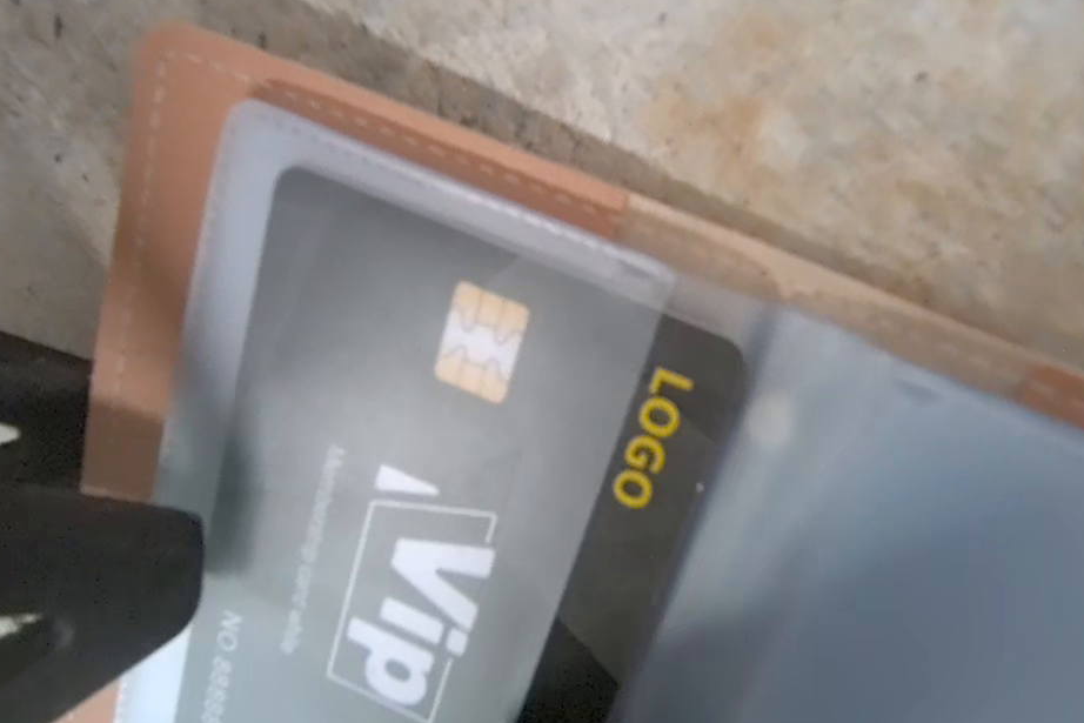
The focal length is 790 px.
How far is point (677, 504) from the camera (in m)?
0.089
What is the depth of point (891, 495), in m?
0.083
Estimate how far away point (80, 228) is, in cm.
11.4
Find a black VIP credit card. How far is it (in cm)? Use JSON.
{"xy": [440, 367], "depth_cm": 9.3}
